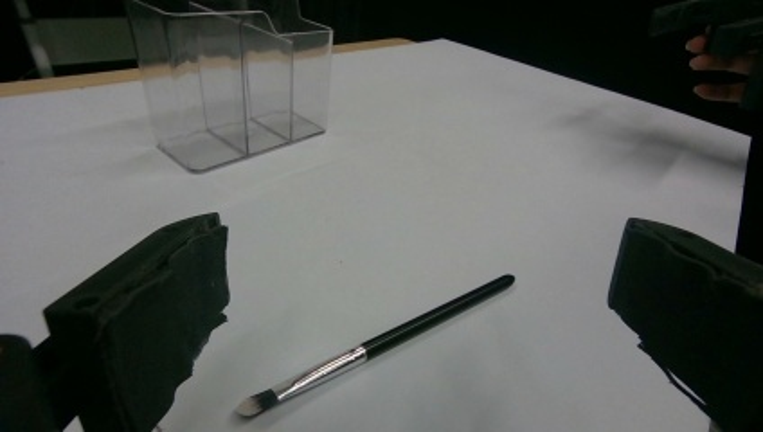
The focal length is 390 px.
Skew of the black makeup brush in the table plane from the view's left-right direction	34°
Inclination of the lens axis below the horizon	36°
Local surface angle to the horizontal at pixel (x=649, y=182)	0°
